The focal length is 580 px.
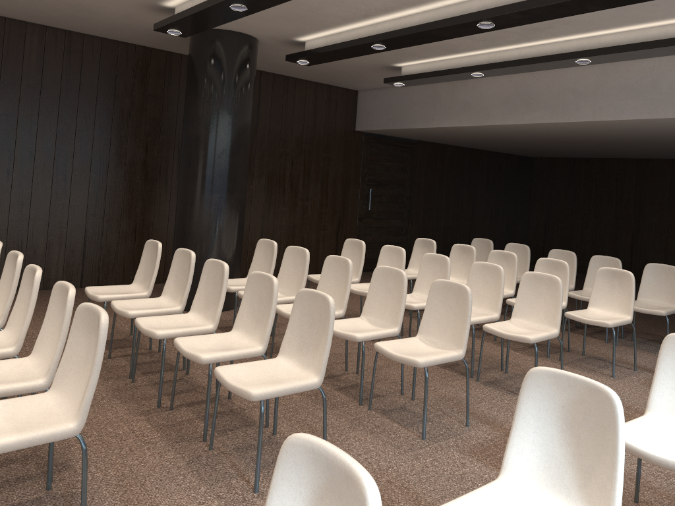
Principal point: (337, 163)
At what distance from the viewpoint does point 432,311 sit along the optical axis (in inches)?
162

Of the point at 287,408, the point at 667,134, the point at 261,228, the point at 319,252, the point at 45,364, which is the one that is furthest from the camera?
the point at 319,252

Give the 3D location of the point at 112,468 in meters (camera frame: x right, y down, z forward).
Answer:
(-1.14, 1.54, 2.93)

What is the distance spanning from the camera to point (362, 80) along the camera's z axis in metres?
9.01

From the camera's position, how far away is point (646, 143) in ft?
28.8

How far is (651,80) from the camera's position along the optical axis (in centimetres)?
623

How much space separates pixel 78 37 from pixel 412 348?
565 centimetres

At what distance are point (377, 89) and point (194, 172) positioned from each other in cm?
413

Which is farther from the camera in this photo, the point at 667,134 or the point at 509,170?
the point at 509,170

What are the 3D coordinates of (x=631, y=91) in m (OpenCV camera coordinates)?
(3.25, -0.80, 6.40)

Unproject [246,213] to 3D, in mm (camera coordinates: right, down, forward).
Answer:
(-1367, 739, 8651)

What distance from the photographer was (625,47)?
5.32 m

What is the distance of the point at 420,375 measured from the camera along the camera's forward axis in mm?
4732

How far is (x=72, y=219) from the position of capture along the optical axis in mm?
7108

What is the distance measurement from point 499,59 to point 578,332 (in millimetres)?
3287

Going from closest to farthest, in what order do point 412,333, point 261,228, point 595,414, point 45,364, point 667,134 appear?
1. point 595,414
2. point 45,364
3. point 412,333
4. point 667,134
5. point 261,228

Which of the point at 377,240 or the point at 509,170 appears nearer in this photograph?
the point at 377,240

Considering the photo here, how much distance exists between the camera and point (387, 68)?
7973mm

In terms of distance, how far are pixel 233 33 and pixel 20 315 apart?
153 inches

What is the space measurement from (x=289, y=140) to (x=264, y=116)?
1.87 feet

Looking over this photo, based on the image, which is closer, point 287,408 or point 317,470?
point 317,470

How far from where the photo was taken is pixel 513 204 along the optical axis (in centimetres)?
1298

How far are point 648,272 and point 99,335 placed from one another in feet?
19.7
